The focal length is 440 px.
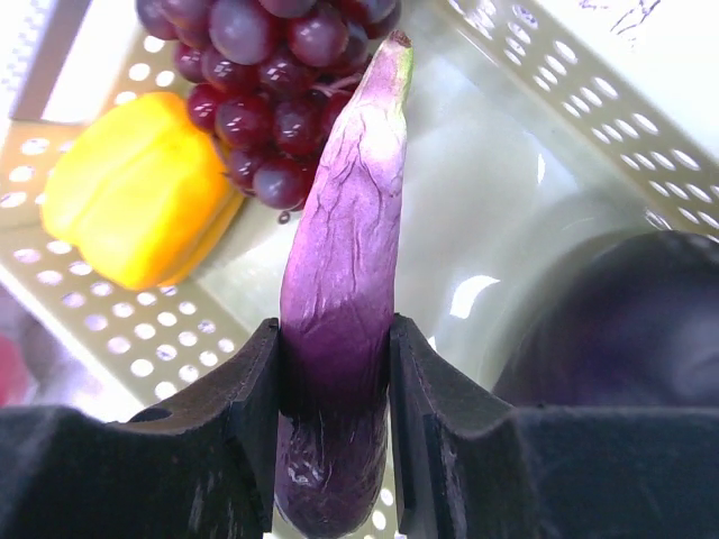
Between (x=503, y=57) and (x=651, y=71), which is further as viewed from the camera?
(x=503, y=57)

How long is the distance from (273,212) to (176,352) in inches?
3.34

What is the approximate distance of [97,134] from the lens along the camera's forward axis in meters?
0.179

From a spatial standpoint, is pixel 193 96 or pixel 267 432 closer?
pixel 267 432

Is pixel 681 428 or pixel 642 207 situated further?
pixel 642 207

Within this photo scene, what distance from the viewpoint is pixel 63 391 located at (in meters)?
0.316

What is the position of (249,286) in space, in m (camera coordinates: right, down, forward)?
(-0.063, 0.008, 0.247)

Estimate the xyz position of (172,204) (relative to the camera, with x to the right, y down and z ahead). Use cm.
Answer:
(-7.7, -2.7, 17.7)

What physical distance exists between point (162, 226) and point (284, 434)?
0.102 m

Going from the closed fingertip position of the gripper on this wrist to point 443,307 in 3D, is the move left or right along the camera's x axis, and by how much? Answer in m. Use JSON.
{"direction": "right", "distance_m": 0.046}

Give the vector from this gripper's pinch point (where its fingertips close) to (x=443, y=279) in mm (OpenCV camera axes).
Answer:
(45, -16, 66)

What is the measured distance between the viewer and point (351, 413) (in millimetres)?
124

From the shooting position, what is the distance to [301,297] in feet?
0.397

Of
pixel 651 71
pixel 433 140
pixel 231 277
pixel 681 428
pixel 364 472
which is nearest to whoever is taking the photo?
pixel 681 428

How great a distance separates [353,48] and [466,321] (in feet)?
0.435

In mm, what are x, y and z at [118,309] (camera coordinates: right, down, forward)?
(-119, 18, 213)

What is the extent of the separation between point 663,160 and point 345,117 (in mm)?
99

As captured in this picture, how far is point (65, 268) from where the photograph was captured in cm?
20.5

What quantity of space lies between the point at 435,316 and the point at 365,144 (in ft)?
0.399

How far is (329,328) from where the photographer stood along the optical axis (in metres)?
0.120

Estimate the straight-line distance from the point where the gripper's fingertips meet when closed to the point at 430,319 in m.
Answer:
0.083

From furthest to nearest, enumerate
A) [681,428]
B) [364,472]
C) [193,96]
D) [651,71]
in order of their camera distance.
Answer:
[193,96]
[364,472]
[651,71]
[681,428]

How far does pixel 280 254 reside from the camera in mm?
236

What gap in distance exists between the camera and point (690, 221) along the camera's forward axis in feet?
0.528

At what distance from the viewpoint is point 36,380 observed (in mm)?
320

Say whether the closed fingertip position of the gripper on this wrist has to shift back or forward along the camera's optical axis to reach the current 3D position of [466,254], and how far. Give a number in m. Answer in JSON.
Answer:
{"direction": "forward", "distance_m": 0.060}

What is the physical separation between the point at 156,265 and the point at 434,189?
12.8 cm
